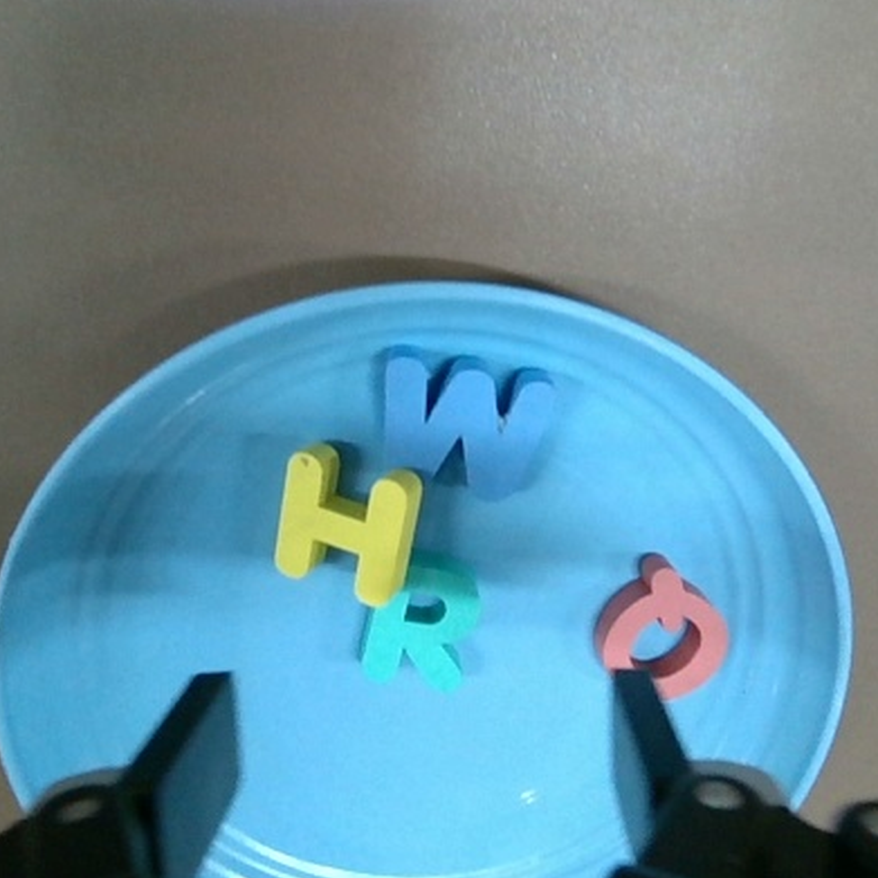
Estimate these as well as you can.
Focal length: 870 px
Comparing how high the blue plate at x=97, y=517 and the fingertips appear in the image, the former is higher.
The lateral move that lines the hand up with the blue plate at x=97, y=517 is 0.072 m to the left.
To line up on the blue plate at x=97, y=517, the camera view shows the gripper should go up.
